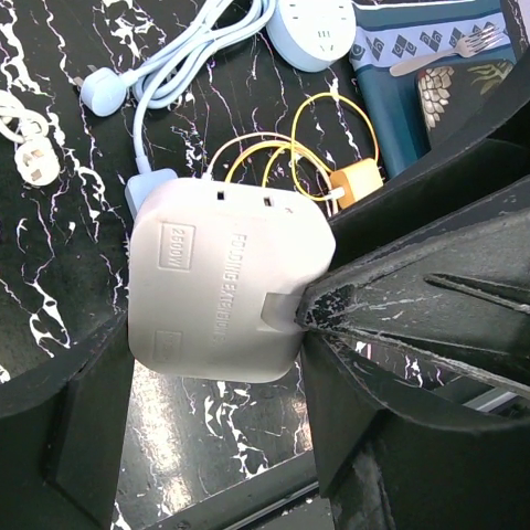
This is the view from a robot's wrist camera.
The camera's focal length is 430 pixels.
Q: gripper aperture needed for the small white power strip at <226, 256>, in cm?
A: To fit around the small white power strip at <226, 256>, the fingers should spread 4.9 cm.
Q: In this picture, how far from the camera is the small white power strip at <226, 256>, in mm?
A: In camera coordinates, the small white power strip at <226, 256> has a depth of 115 mm.
